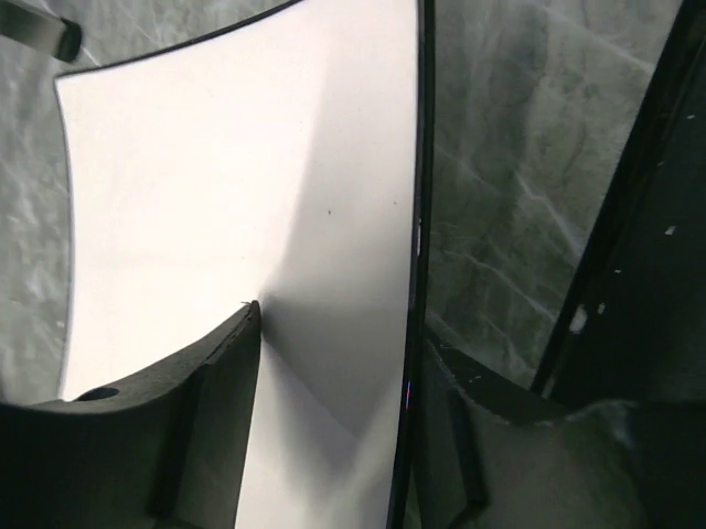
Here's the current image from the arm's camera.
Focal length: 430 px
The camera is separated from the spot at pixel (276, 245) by 0.15 m.
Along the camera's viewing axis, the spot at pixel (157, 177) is 0.19 m out.
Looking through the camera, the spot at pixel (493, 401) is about 0.07 m away.
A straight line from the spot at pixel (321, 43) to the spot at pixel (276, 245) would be 0.07 m long.
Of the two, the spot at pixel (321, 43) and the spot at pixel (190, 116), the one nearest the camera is the spot at pixel (321, 43).
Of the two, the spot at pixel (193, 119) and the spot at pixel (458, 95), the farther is the spot at pixel (193, 119).
